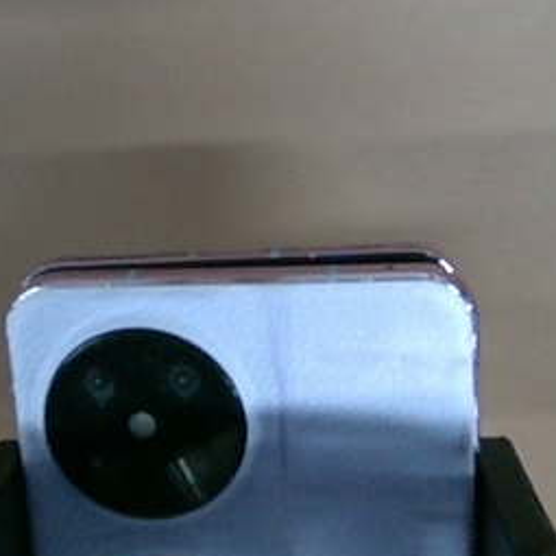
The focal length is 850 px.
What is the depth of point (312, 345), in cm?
12.7
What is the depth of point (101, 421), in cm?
13.0
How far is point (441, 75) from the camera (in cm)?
21.8
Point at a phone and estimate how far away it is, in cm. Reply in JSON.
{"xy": [249, 426], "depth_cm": 13.0}
